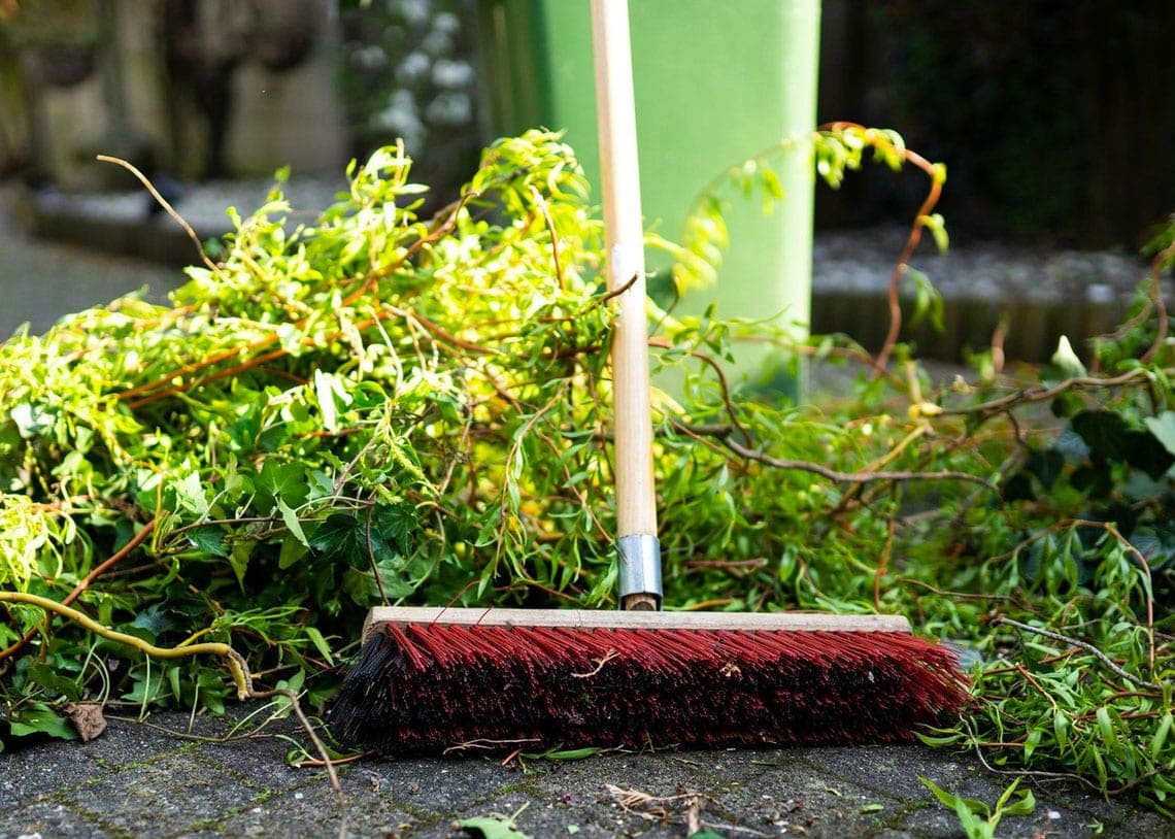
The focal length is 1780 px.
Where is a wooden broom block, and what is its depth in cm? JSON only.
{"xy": [631, 621], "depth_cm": 133.3}
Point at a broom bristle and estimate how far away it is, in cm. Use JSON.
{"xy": [639, 689], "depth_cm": 128.1}
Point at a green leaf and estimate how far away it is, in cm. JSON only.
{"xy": [492, 828], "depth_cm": 115.8}
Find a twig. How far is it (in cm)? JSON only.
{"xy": [850, 476], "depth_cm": 156.9}
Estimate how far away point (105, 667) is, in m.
1.38
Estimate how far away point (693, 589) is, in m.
1.58
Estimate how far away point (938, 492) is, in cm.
198.8
